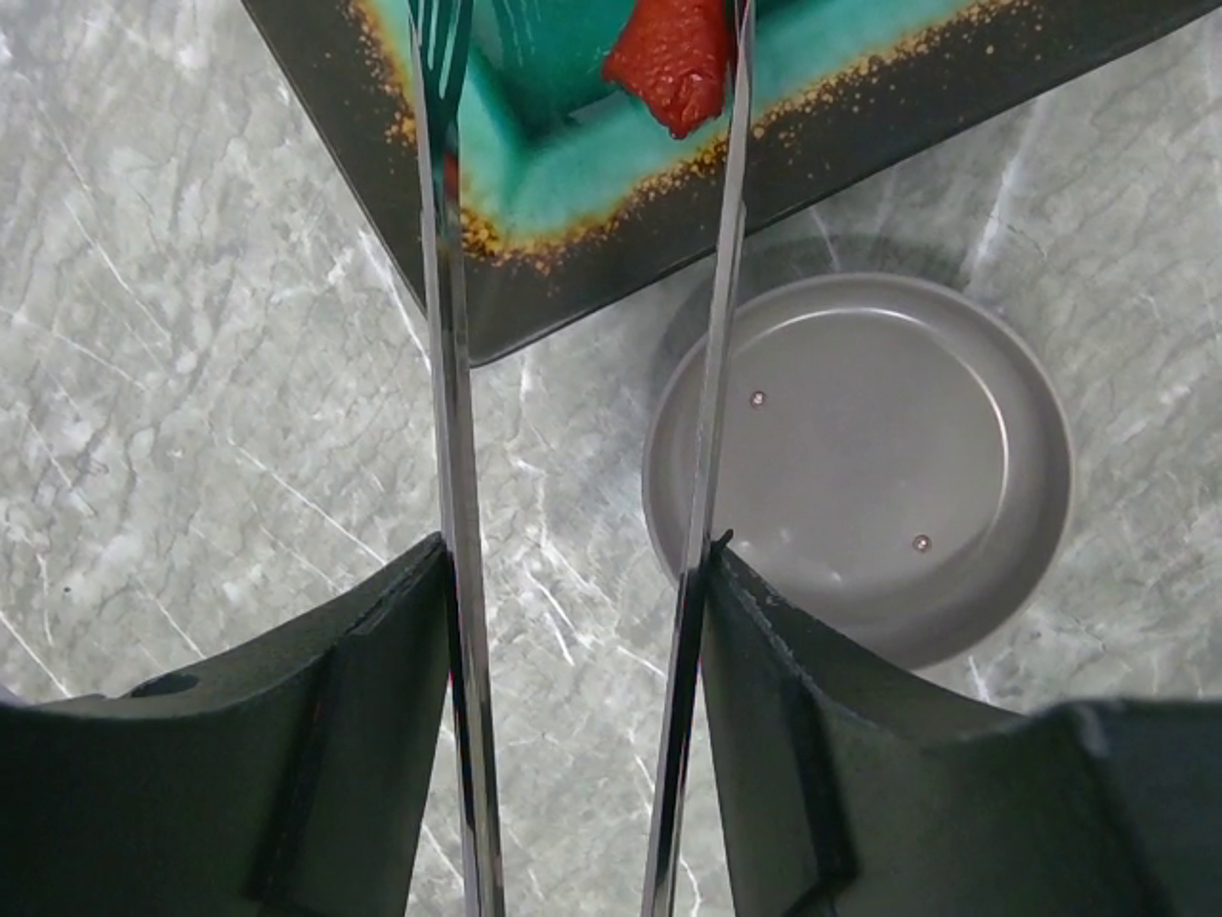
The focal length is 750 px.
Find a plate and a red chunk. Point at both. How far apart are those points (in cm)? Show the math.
Plate: pixel (862, 123), depth ≈ 17.6 cm
Red chunk: pixel (671, 58), depth ≈ 16.8 cm
Offset in the image plane ≈ 4.7 cm
Depth offset = 17.6 - 16.8 = 0.8 cm
Distance = sqrt(offset in the image plane^2 + depth offset^2) = sqrt(4.7^2 + 0.8^2) = 4.8 cm
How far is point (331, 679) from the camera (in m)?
0.082
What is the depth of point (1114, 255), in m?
0.198
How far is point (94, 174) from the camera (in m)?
0.229
